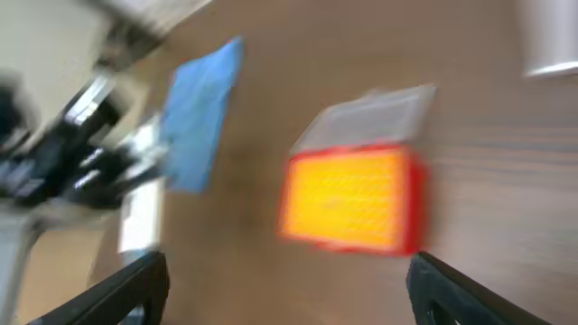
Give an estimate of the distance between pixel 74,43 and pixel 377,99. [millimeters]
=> 1611 mm.
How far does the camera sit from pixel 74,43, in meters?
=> 1.389 m.
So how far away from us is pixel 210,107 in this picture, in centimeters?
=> 60.0 cm.
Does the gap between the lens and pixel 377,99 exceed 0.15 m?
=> Yes.
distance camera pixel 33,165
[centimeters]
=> 27.1 cm.
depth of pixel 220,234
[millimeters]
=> 468 mm.
